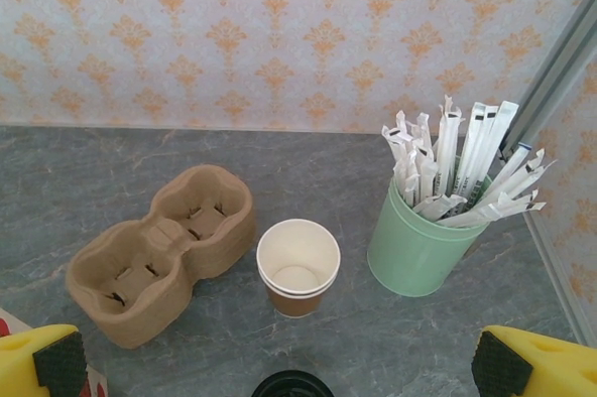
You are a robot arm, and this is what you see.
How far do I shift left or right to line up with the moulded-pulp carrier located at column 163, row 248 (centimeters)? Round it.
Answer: 12 cm left, roughly.
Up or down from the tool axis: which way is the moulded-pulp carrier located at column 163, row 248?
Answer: Move down.
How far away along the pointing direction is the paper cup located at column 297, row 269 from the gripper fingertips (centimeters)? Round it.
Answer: Approximately 34 cm.
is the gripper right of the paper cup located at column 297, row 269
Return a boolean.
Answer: false
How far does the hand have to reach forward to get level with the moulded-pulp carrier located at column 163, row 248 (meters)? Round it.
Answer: Approx. 0.28 m.
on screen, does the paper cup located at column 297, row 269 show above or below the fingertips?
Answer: In the photo, the paper cup located at column 297, row 269 is above the fingertips.
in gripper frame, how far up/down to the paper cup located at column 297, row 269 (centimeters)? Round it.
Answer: Go 23 cm down.
